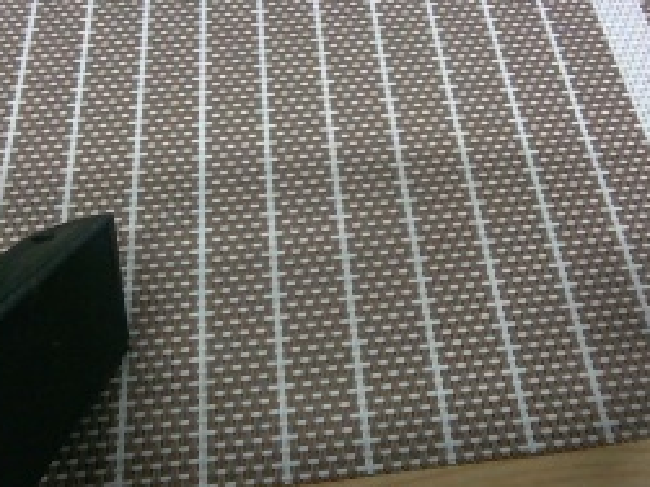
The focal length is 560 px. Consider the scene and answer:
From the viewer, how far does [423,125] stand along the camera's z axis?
112 mm

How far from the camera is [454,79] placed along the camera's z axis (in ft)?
0.384

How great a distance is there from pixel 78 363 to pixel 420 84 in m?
0.083

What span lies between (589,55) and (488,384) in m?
0.076

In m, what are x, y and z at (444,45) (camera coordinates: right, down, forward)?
(0.026, -0.043, 0.121)

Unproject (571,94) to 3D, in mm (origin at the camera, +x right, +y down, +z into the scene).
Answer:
(52, -31, 115)

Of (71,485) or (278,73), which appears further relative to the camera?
(278,73)

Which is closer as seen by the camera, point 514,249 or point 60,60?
point 514,249

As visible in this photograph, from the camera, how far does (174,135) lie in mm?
113

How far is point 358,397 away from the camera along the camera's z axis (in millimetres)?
92

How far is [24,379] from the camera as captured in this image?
0.213 feet

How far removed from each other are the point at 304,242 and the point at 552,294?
45mm

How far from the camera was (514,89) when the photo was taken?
0.379ft

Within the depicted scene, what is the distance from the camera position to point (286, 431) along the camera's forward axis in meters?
0.090

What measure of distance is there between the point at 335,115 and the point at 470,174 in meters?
0.030

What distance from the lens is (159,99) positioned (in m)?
0.117

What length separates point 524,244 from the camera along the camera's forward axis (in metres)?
0.101

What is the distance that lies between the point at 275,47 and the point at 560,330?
0.081 m

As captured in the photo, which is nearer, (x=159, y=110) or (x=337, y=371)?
(x=337, y=371)

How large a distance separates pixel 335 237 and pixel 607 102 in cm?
6.4

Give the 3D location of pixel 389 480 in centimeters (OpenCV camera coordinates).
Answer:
(1.0, 3.6, 8.7)
